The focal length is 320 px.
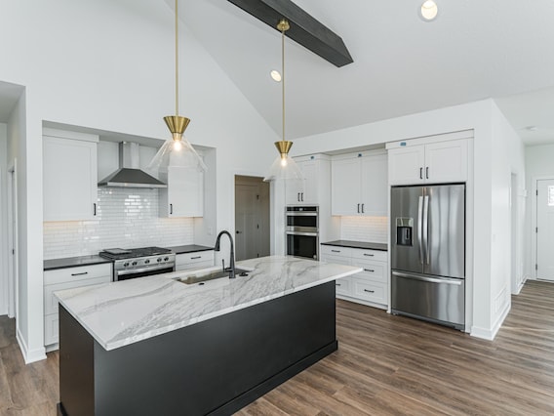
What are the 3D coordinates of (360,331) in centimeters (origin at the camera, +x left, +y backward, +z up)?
(-103, -398, -153)

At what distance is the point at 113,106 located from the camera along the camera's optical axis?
387cm

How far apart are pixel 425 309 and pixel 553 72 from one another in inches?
117

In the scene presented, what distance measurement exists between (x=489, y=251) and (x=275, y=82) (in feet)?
11.6

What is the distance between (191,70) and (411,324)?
457 centimetres

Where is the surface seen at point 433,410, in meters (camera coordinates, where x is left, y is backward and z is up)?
(-1.19, -2.44, -1.54)

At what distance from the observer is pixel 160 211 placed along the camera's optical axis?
4.93 m

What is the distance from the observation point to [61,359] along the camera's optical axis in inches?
93.1

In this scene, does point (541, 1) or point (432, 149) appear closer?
point (541, 1)

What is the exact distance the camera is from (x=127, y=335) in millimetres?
1616

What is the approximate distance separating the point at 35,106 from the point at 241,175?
283 cm

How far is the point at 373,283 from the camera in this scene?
4881 mm

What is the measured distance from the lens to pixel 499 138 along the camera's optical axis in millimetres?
4017

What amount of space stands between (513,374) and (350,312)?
80.9 inches

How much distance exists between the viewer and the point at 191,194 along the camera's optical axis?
5.02 metres

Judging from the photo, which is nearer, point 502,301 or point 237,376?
point 237,376

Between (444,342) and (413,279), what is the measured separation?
89cm

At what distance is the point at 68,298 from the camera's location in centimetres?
224

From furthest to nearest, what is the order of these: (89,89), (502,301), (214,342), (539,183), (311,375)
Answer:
(539,183) > (502,301) > (89,89) > (311,375) > (214,342)

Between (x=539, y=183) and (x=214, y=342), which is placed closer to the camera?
(x=214, y=342)

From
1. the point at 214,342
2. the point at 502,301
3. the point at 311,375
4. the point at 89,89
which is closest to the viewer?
the point at 214,342

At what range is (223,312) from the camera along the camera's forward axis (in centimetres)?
203

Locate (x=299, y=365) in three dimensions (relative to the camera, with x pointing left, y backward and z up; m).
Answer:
(-0.21, -3.00, -1.47)
